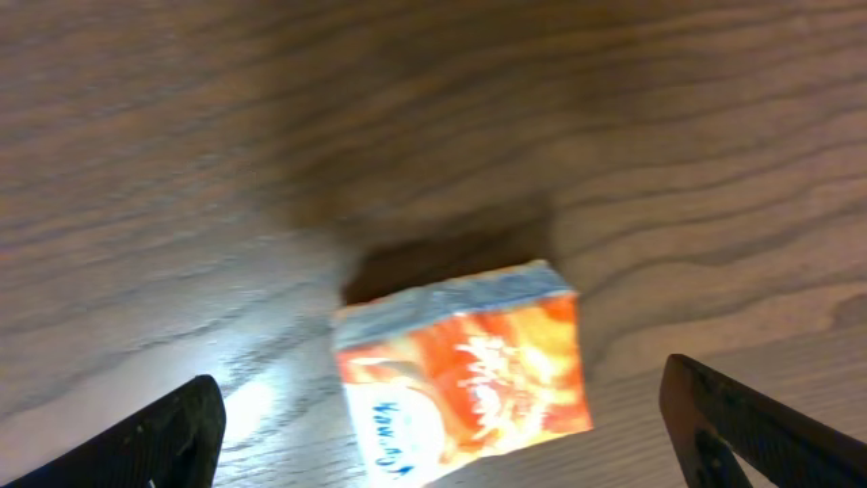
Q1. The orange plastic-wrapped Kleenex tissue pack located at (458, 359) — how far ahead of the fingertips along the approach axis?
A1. about 2.7 cm

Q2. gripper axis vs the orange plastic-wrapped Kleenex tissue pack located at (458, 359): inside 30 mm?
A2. yep

